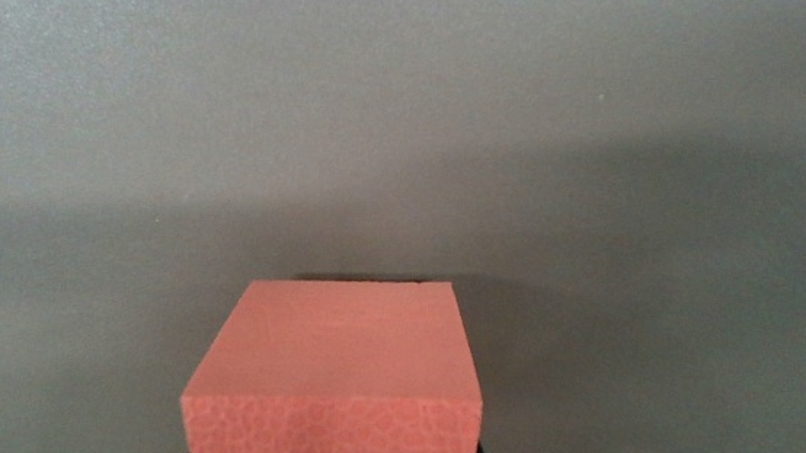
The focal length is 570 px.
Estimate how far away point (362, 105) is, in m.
0.167
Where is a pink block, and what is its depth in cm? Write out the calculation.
Position in the image: (332, 402)
Opposite edges: (186, 433), (477, 433)
Size in the image = 477 - 186 = 291 px
True size ≈ 6.1 cm
Distance from the camera = focal length × true size / size in the image = 570 × 6.1 / 291 = 11.9 cm
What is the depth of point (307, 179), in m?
0.173
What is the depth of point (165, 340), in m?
0.187
